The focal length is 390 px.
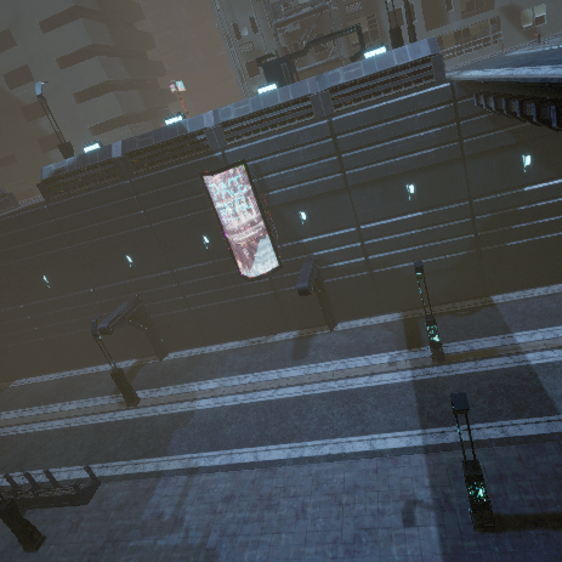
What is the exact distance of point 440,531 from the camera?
41.6 feet

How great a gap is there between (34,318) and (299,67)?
88.5 feet

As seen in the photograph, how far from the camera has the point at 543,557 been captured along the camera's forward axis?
11149 mm

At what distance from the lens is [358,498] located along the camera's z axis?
47.6 feet

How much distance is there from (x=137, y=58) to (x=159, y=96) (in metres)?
4.73

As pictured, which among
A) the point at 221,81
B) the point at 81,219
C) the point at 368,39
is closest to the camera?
the point at 81,219

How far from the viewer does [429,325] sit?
17.8 meters

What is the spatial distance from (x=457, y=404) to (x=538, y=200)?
48.1 feet

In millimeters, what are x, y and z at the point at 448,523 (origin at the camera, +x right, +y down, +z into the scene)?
(5321, 7549, 12752)

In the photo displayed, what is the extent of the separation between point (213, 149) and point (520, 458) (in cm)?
1939

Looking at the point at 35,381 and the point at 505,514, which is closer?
the point at 505,514

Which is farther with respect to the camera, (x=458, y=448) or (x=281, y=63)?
(x=281, y=63)

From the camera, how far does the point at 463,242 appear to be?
2042 cm

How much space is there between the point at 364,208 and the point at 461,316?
7.99 metres

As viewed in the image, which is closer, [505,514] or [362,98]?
[505,514]

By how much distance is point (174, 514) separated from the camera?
1674 centimetres

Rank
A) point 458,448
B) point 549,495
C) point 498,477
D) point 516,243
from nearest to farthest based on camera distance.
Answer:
point 549,495
point 498,477
point 458,448
point 516,243

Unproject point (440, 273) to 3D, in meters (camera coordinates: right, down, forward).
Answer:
(9.16, -0.50, 21.78)

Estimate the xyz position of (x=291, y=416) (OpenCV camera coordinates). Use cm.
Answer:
(59, 627, 1903)

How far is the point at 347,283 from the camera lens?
2298cm

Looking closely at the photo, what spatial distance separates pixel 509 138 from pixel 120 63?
34706 millimetres

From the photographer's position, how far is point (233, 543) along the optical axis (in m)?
14.8

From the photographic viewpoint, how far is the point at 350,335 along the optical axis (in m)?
23.0
